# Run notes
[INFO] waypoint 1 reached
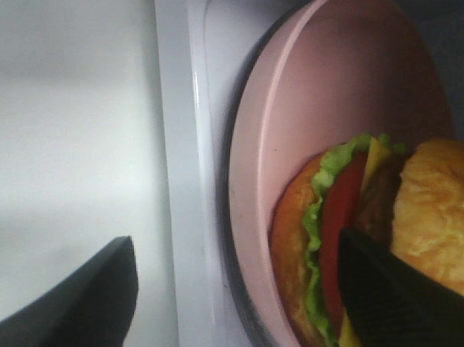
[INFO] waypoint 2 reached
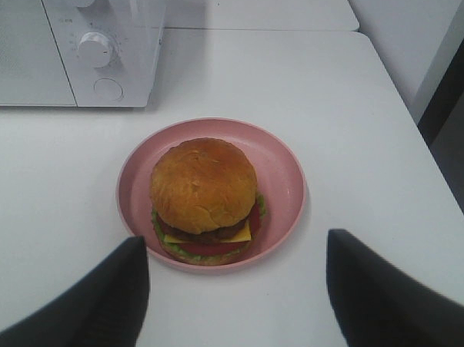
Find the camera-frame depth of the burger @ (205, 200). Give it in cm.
33.1 cm
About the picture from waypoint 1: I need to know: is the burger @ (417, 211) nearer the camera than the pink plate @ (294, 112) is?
yes
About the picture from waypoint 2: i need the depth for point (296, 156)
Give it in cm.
49.1 cm
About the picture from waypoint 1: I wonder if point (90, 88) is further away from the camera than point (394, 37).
no
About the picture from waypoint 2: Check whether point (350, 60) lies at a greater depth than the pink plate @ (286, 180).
yes
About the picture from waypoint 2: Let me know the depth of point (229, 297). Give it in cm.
36.9 cm
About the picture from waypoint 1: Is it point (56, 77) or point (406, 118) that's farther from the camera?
point (406, 118)
